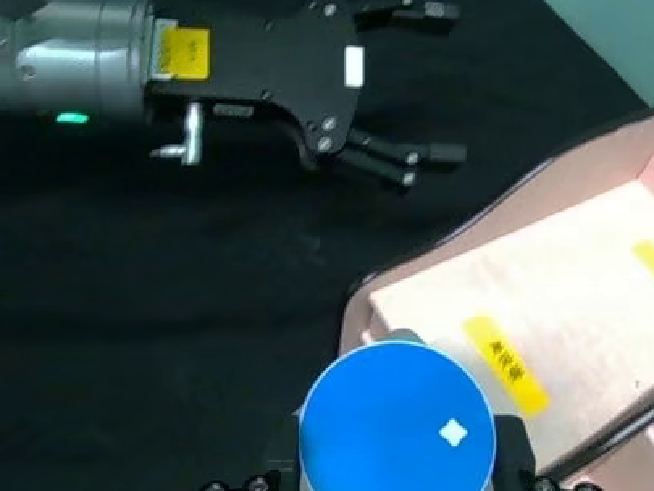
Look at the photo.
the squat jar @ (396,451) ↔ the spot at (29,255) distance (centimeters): 31.2
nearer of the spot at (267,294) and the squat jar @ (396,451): squat jar @ (396,451)
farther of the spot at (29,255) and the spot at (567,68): spot at (567,68)
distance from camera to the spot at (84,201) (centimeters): 41.9
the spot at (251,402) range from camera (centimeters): 34.5
